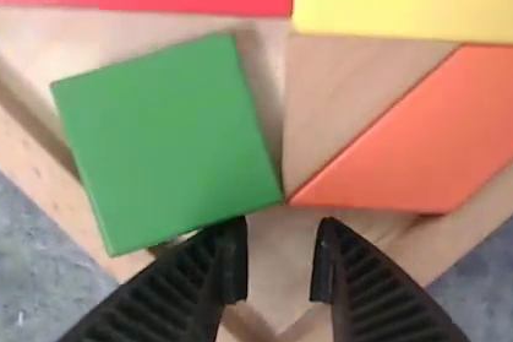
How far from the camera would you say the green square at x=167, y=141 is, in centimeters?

11.9 cm

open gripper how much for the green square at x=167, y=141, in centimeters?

4.0 cm

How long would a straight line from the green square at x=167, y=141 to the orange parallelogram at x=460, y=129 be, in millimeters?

65 mm

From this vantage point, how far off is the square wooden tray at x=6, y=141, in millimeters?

125 mm

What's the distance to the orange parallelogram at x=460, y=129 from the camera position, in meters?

0.124 m

